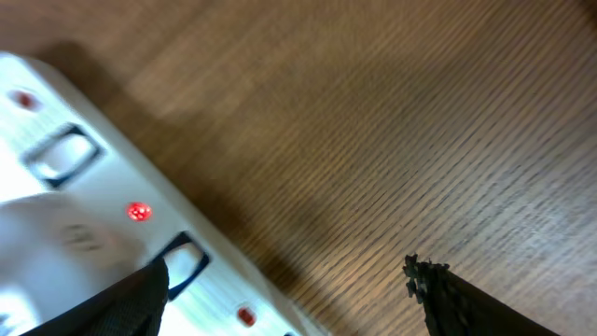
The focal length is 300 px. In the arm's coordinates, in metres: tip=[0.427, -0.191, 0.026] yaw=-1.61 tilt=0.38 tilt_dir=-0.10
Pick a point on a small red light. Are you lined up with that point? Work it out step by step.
Small red light: at (247, 317)
Where the gripper would land: (293, 246)
Gap right in the image ≈ -0.016 m
Gap up in the image ≈ -0.021 m
Image right, in the arm's axes = (cos(yaw), sin(yaw)) = (cos(-1.61), sin(-1.61)) = (-0.039, -0.999)
Image up, in the arm's axes = (-sin(yaw), cos(yaw)) = (0.999, -0.039)
Move = gap right × image right + gap up × image up = -0.016 × (-0.039, -0.999) + (-0.021) × (0.999, -0.039) = (-0.020, 0.017) m
New position = tip + move = (0.427, -0.191) + (-0.020, 0.017) = (0.407, -0.174) m
Distance to move = √((-0.020)² + 0.017²) = 0.026 m
Lined up (within 0.02 m)? 0.026 ≥ 0.02, so no
